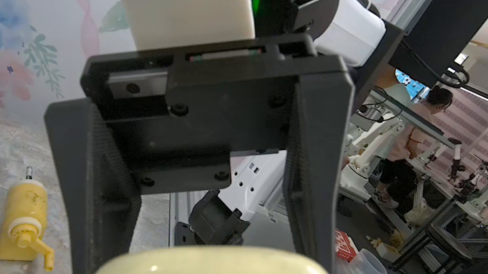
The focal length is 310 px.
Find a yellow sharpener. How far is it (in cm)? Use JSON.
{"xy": [20, 245], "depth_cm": 36.4}
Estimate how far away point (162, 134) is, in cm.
14.6
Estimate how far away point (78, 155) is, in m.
0.116
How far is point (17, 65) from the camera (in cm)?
64.3
